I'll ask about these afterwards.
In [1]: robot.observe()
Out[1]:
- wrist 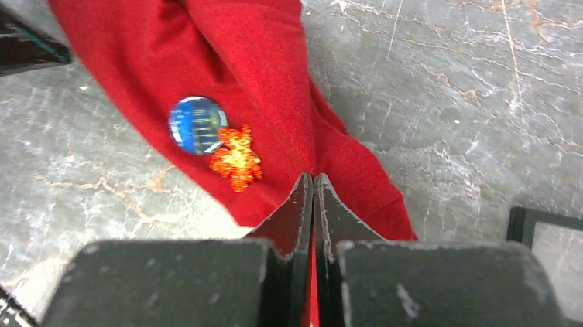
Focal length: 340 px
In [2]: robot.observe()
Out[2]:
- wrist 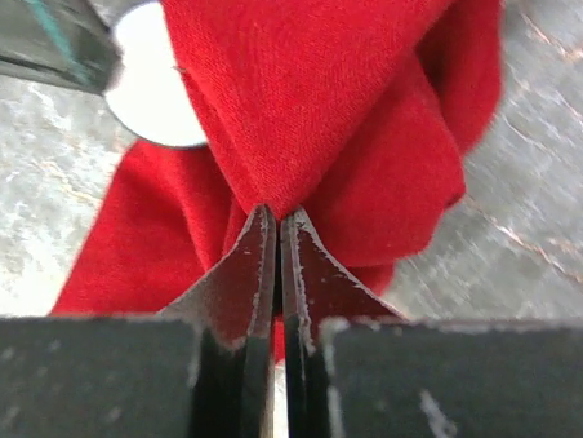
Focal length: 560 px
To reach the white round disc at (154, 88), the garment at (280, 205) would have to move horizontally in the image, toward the left.
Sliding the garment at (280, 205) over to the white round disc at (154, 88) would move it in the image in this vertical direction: up.
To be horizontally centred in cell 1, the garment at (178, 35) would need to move right.
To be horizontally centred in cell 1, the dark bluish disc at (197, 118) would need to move right.
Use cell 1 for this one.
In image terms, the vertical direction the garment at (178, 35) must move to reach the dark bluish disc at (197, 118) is down.
